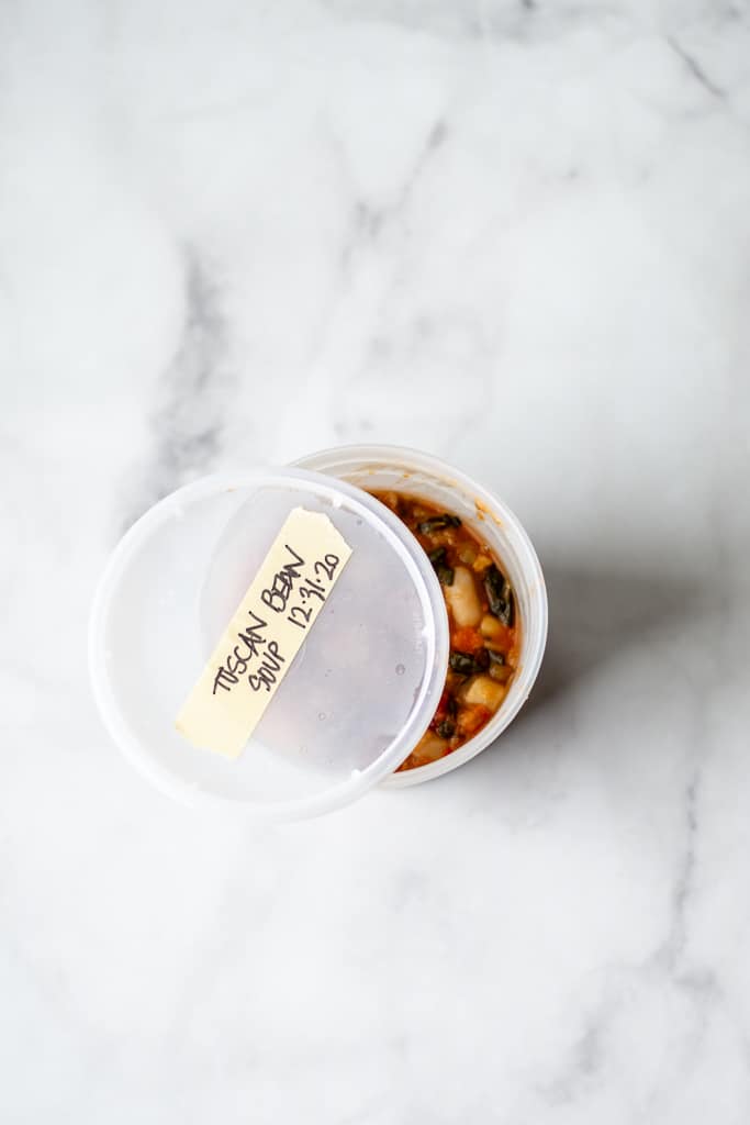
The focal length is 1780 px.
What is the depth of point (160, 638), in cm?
59.0
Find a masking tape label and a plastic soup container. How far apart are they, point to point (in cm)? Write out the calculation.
Masking tape label: at (265, 634), depth: about 58.4 cm
Plastic soup container: at (335, 659), depth: about 58.8 cm
Offset across the image: about 2.5 cm
Depth offset = 58.8 - 58.4 = 0.4 cm
Total distance = sqrt(offset across the image^2 + depth offset^2) = sqrt(2.5^2 + 0.4^2) = 2.5 cm
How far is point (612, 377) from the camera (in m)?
0.69
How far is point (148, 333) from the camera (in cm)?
70.7
